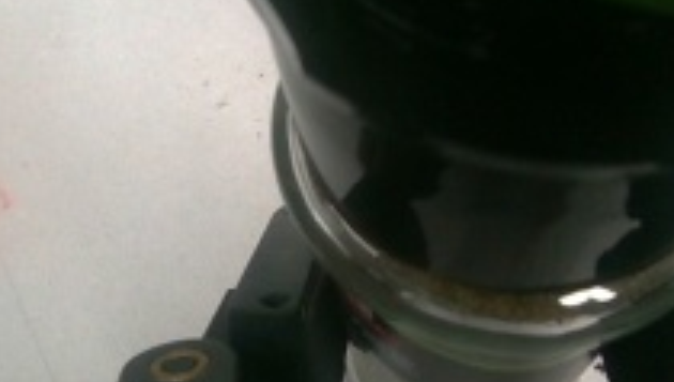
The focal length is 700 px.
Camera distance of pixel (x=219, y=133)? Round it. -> Looks like 6 inches.
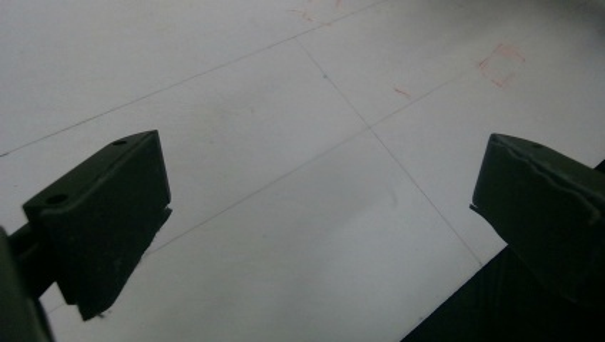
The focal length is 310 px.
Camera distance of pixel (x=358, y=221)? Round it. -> Looks like 7 inches.
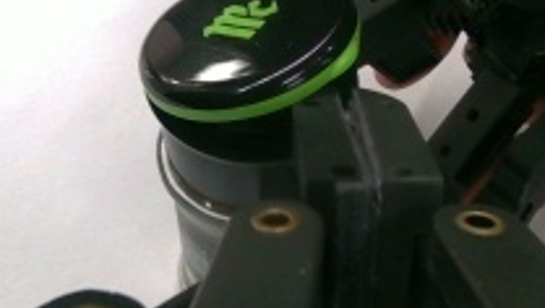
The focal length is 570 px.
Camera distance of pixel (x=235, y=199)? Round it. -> Looks like 5 inches.
